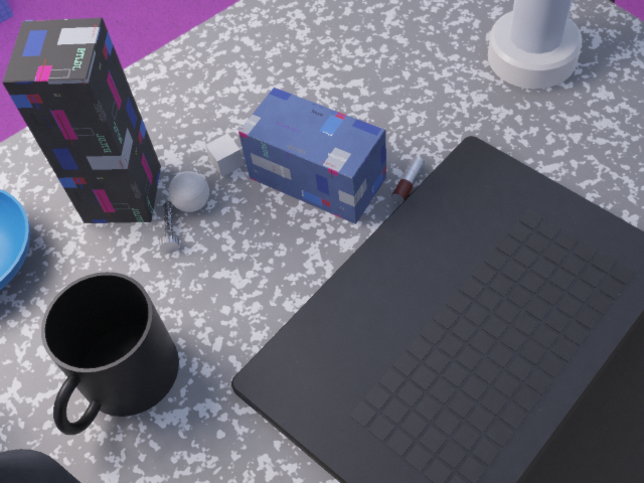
true distance the point at column 347, row 273 to the battery located at column 408, row 179: 11.9 centimetres.
depth to the mug located at column 102, row 337: 72.5 centimetres.
camera range to the box located at column 85, row 118: 66.6 centimetres.
the point at column 33, row 446 depth: 67.8 centimetres.
which nearer the point at column 603, row 56 vs the point at column 379, row 257: The point at column 379, row 257.
